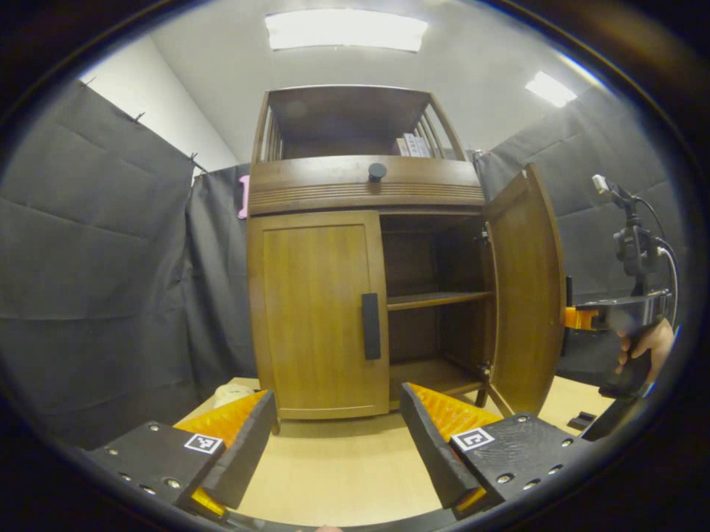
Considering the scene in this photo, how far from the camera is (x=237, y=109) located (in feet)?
6.08

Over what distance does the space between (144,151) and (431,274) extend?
1888 millimetres

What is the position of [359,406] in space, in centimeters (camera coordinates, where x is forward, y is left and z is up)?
(49.6, -2.2, -39.9)

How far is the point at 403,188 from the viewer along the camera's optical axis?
0.58 metres

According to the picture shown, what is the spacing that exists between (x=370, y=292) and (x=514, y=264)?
356mm

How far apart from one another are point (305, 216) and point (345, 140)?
0.82 m

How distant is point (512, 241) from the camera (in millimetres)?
475

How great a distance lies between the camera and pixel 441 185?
592 mm

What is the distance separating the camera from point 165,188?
3.828ft

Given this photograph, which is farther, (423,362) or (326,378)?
(423,362)

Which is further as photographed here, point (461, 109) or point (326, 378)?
point (461, 109)

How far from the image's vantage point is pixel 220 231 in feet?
4.77

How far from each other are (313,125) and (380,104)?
351 mm

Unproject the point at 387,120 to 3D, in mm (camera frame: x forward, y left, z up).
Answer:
(936, -180, 798)

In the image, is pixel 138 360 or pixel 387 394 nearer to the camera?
pixel 387 394

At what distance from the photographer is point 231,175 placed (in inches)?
63.49

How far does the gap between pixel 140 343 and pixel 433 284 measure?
4.831ft

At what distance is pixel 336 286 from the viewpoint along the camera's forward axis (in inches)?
20.40

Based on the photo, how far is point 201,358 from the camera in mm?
1185

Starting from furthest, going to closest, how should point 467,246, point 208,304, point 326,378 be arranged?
point 208,304 → point 467,246 → point 326,378

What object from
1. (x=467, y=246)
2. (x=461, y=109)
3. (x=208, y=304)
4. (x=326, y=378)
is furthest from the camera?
(x=461, y=109)

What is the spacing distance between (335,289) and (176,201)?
1.58 metres

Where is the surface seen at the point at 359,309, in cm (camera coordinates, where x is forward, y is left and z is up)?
(52.1, -1.2, -11.1)
